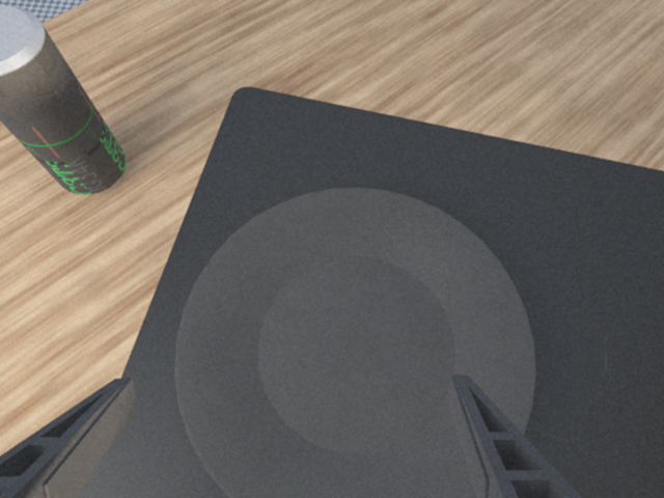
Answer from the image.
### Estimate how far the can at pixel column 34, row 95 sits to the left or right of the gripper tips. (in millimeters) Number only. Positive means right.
-170

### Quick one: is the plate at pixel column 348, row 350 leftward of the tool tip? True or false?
False.

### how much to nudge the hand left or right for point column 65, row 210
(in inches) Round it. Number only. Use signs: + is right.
-8

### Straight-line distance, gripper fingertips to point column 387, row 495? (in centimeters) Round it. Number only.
20

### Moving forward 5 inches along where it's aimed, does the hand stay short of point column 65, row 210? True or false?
True.

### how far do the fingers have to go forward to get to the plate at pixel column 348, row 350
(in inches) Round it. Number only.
8

